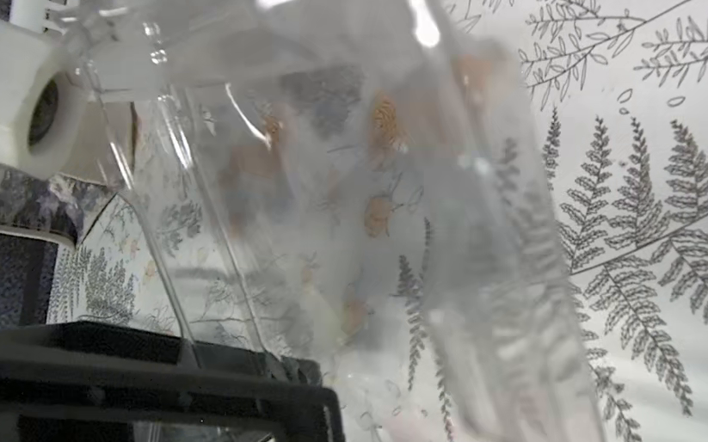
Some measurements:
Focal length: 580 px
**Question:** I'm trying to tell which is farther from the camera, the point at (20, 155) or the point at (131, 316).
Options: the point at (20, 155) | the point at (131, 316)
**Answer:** the point at (131, 316)

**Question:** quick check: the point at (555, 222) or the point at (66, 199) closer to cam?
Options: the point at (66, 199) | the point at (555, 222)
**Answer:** the point at (555, 222)

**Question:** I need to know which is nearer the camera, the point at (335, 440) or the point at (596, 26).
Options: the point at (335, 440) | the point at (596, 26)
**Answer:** the point at (335, 440)

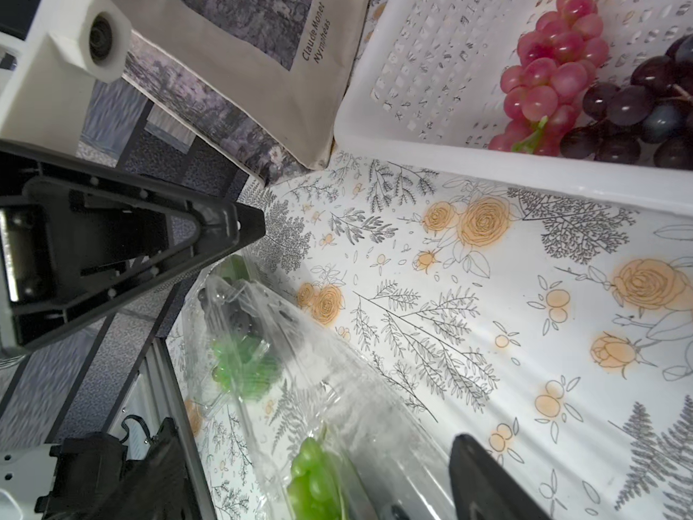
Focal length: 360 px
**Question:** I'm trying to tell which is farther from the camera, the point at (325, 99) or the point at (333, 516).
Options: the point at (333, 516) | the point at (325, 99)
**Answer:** the point at (325, 99)

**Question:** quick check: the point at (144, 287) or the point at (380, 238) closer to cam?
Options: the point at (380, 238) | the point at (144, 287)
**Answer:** the point at (144, 287)

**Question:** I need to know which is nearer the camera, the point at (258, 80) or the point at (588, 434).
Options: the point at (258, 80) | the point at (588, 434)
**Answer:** the point at (588, 434)

